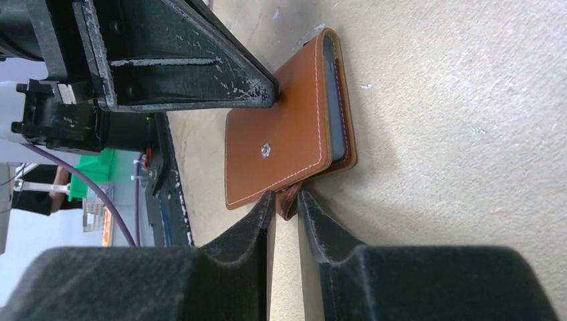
Between the point at (271, 79) and the point at (442, 49), which is further from where the shot was taken? The point at (271, 79)
Which is farther from the spot the photo was taken from, the point at (233, 59) or the point at (189, 227)? The point at (189, 227)
is the point at (512, 68) further away than 0.2m from cam
Reply YES or NO. NO
Report the point-to-point distance between the point at (189, 227) and the point at (442, 49). Roughly is fine. About 0.29m
